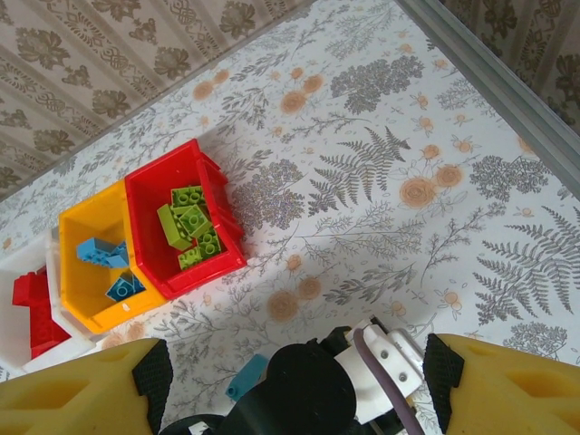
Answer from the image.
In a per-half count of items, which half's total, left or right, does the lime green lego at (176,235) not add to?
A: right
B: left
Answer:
A
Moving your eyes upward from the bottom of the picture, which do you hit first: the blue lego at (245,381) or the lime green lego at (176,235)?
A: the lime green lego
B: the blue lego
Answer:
B
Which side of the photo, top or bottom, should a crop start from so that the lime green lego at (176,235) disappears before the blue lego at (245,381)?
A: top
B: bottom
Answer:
A
